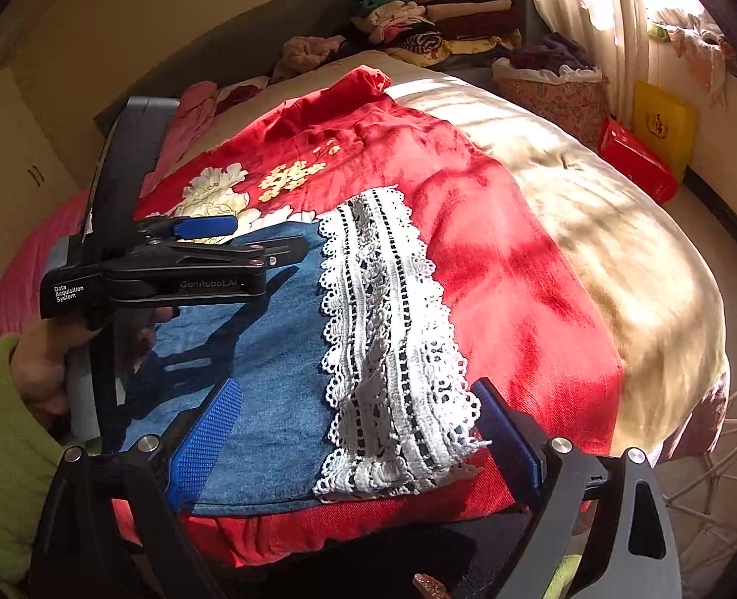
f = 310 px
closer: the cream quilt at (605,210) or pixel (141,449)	pixel (141,449)
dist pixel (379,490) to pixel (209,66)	230 cm
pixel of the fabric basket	(555,91)
